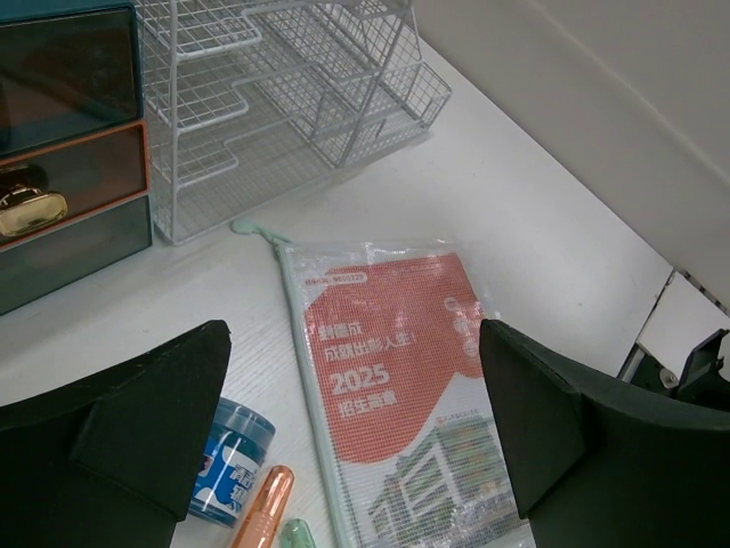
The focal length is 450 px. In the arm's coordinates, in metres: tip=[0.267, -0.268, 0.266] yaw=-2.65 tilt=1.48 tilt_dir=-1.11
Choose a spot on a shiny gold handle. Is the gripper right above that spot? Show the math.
Shiny gold handle: at (29, 208)
Going straight down, the gripper lands at: (263, 459)
Error right in the picture ~ -0.166 m
Error up in the picture ~ 0.115 m
Picture right, in the arm's axes = (cos(yaw), sin(yaw)) = (cos(-2.65), sin(-2.65)) = (-0.882, -0.472)
Picture up, in the arm's axes = (-sin(yaw), cos(yaw)) = (0.472, -0.882)
Move = error right * picture right + error up * picture up = -0.166 * (-0.882, -0.472) + 0.115 * (0.472, -0.882) = (0.201, -0.023) m
New position = tip + move = (0.267, -0.268) + (0.201, -0.023) = (0.468, -0.291) m
Distance to move = sqrt(0.201**2 + (-0.023)**2) = 0.202 m
Lined up (within 0.02 m)? 0.202 >= 0.02, so no
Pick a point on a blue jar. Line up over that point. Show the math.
Blue jar: at (240, 440)
Going straight down, the gripper lands at: (263, 459)
Error right in the picture ~ -0.019 m
Error up in the picture ~ 0.009 m
Picture right, in the arm's axes = (cos(yaw), sin(yaw)) = (cos(-2.65), sin(-2.65)) = (-0.882, -0.472)
Picture up, in the arm's axes = (-sin(yaw), cos(yaw)) = (0.472, -0.882)
Move = error right * picture right + error up * picture up = -0.019 * (-0.882, -0.472) + 0.009 * (0.472, -0.882) = (0.021, 0.001) m
New position = tip + move = (0.267, -0.268) + (0.021, 0.001) = (0.288, -0.267) m
Distance to move = sqrt(0.021**2 + 0.001**2) = 0.021 m
Lined up to begin with (within 0.02 m)? 0.021 >= 0.02, so no
